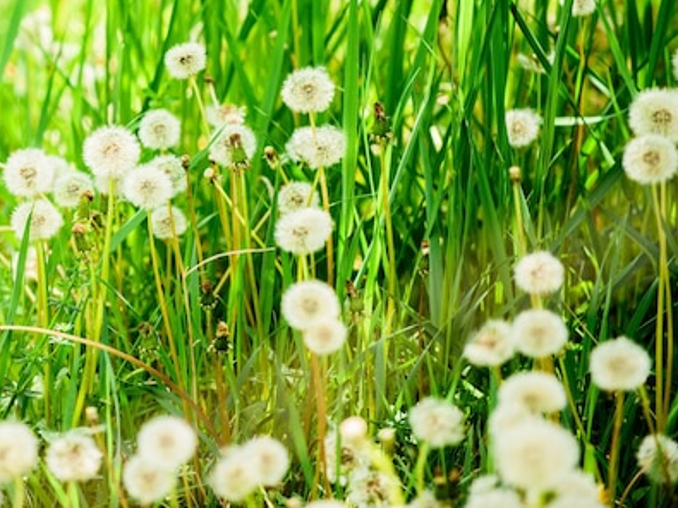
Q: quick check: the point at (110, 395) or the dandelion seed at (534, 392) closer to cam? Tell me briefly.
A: It's the dandelion seed at (534, 392).
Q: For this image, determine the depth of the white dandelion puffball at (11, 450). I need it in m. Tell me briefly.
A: The camera is 1.10m from the white dandelion puffball at (11, 450).
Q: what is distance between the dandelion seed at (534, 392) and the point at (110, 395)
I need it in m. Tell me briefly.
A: It comes to 0.40m.
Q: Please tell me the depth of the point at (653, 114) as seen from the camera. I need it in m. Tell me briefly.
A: Approximately 1.31m.
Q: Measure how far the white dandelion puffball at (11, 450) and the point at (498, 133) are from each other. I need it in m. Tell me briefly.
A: Estimated: 0.55m.
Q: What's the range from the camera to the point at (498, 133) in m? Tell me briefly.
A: Roughly 1.44m.
